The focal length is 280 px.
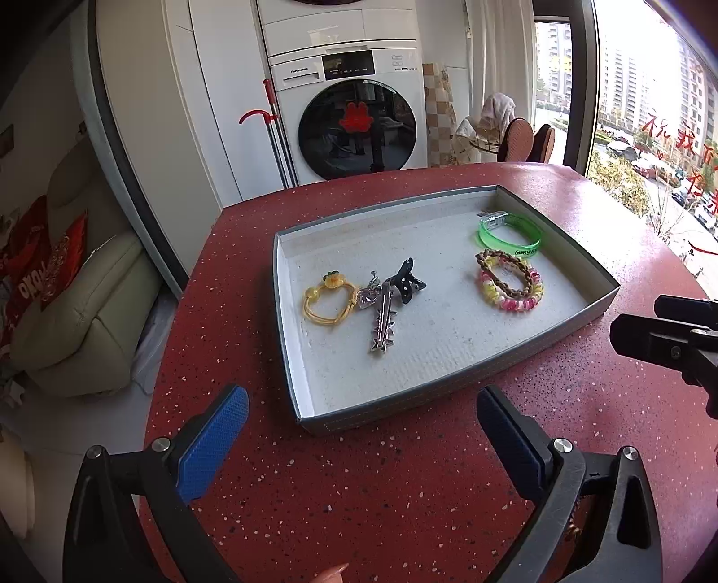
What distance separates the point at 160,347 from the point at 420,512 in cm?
123.5

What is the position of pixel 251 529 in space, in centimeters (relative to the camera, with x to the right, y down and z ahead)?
(-7.3, 14.8, 12.8)

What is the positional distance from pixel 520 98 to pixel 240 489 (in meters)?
1.347

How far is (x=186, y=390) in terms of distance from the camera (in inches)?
8.19

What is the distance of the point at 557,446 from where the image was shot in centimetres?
6.2

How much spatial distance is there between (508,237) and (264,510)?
13.81 inches

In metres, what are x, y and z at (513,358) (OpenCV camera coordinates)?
(0.105, 0.036, 0.170)

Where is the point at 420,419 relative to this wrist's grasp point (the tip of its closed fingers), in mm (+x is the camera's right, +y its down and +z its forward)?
(39, 41, 41)

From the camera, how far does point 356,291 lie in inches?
9.57

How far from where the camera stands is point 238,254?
341mm

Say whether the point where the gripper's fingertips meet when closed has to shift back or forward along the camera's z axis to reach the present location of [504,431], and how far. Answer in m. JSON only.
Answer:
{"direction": "back", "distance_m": 0.050}

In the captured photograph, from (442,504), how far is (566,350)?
157 mm

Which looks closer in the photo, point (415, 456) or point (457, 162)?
point (415, 456)

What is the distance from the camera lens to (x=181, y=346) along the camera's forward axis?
243 millimetres

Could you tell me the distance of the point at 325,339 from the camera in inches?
8.81

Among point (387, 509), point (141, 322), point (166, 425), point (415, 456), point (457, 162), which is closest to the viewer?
point (387, 509)

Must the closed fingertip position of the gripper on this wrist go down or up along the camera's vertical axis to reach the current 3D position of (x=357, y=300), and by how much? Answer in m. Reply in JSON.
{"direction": "up", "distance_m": 0.040}

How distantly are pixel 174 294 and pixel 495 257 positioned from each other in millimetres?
1329

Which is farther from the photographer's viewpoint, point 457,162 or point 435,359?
point 457,162

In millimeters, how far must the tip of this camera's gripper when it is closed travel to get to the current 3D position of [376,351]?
79

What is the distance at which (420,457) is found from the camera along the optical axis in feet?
0.506

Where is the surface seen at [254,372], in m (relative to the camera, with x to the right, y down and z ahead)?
(-0.090, 0.055, 0.215)

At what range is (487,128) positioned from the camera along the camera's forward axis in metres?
0.806

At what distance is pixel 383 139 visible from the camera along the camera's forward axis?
1.028m

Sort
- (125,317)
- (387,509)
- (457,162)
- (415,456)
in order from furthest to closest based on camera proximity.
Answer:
1. (457,162)
2. (125,317)
3. (415,456)
4. (387,509)

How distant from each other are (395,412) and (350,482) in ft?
0.181

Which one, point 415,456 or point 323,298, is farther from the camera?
point 323,298
